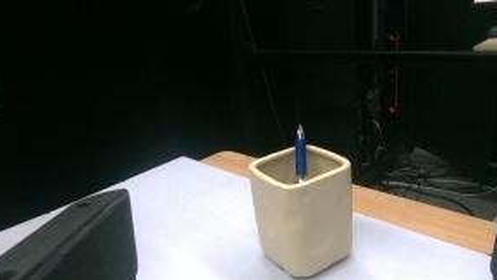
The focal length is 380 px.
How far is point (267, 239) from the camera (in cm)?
38.4
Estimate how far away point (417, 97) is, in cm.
200.1
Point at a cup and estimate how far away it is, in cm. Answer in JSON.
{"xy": [303, 210], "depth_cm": 33.3}
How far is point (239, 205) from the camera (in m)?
0.534
